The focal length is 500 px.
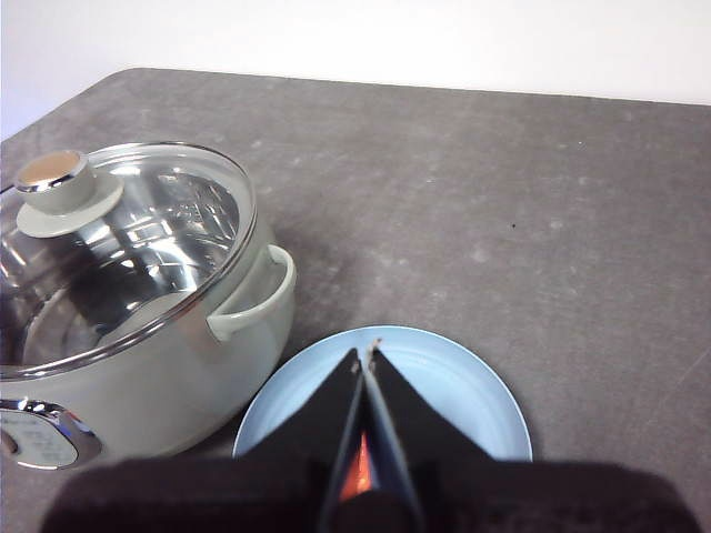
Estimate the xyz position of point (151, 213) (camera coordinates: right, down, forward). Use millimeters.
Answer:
(-188, -45, 445)

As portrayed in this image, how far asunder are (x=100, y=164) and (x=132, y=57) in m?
0.65

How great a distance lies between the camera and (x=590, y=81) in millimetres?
669

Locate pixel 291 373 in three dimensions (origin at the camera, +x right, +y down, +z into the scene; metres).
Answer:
(-0.057, 0.086, 0.395)

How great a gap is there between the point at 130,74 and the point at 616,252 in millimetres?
898

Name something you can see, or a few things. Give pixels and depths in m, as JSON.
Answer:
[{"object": "plate", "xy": [467, 389], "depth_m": 0.380}, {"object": "steamer", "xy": [144, 378], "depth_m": 0.302}]

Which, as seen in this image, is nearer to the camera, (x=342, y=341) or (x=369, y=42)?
(x=342, y=341)

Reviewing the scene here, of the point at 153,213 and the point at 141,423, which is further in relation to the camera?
the point at 153,213

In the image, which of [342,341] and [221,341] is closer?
[221,341]

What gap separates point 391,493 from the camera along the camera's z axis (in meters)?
0.09

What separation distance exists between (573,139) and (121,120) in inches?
26.71

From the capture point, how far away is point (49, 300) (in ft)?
1.30

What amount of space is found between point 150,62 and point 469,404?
35.08 inches

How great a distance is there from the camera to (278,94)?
2.645 ft

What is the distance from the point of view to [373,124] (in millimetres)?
698

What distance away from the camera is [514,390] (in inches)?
15.10

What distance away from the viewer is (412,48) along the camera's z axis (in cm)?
73.4

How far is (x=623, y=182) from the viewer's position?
0.54 metres
